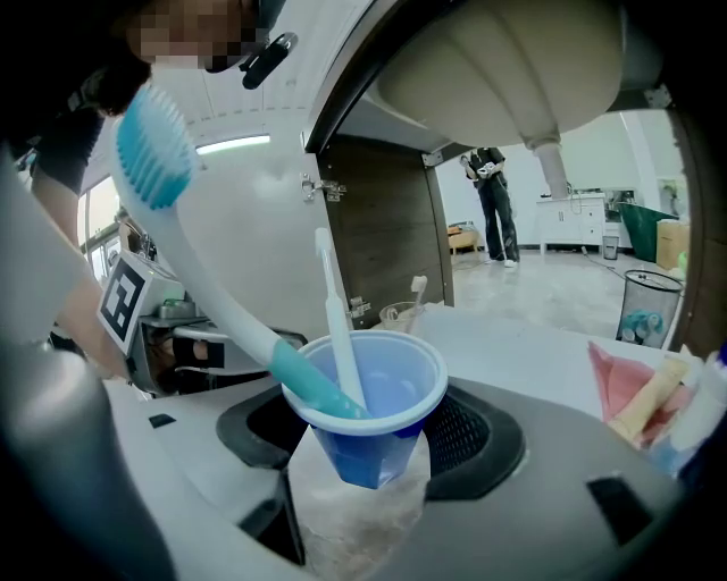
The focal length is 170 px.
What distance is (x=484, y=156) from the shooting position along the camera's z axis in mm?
1399

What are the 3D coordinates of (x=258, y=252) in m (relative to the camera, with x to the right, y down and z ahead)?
(-0.200, -0.070, 0.290)

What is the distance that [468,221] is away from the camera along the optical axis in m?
3.232

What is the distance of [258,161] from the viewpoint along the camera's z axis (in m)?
0.261

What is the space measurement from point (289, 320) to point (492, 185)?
7.437ft

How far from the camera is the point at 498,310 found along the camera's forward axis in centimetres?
80.7

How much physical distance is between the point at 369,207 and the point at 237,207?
0.303m

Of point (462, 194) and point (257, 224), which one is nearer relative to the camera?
point (257, 224)

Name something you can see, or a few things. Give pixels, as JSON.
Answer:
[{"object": "white toothbrush", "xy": [337, 330]}, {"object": "blue plastic cup", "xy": [381, 414]}, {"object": "teal-handled toothbrush", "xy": [194, 262]}]

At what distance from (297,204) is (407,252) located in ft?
1.077

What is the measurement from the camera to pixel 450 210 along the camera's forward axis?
3537mm

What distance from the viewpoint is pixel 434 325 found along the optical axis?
41.9cm

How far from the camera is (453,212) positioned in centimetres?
347.9

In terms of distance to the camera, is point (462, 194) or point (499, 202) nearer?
point (499, 202)

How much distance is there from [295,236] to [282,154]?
181mm

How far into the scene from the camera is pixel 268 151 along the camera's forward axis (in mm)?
267

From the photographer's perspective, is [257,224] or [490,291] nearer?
[257,224]

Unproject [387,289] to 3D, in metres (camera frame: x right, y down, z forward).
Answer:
(0.065, 0.001, 0.475)
